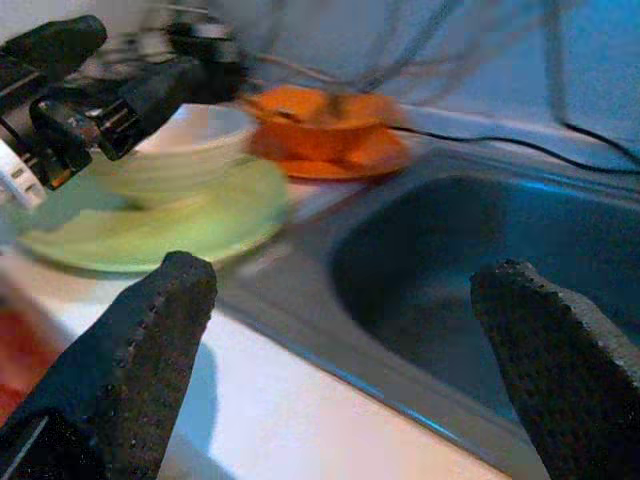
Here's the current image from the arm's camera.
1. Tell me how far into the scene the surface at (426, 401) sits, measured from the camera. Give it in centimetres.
19.1 cm
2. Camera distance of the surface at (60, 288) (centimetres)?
26.3 cm
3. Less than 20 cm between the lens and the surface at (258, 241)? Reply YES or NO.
NO
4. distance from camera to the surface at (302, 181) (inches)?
16.6 in
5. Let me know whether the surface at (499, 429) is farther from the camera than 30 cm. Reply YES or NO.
NO
